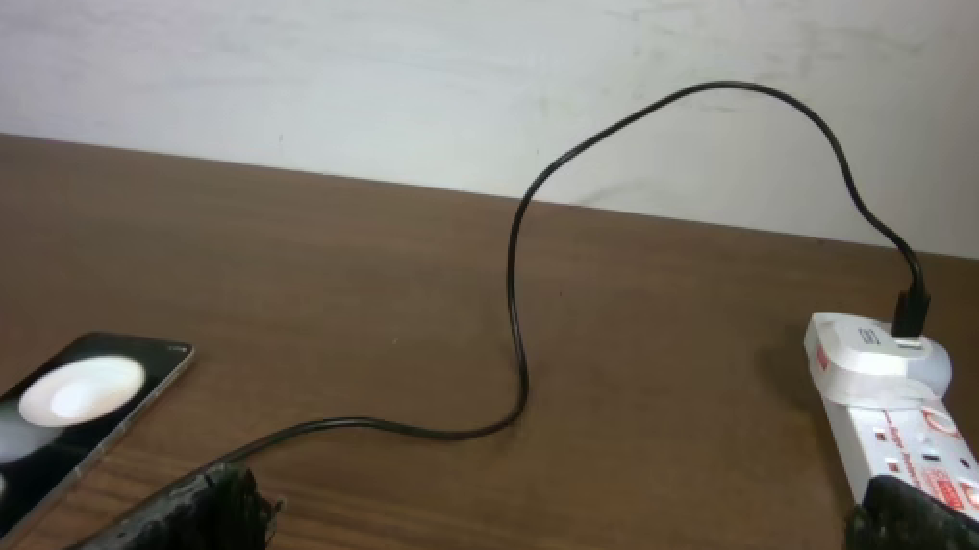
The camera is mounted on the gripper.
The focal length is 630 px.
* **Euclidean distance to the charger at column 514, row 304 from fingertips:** 14in
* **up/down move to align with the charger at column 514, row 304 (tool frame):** 5in down
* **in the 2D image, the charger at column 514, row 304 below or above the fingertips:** above
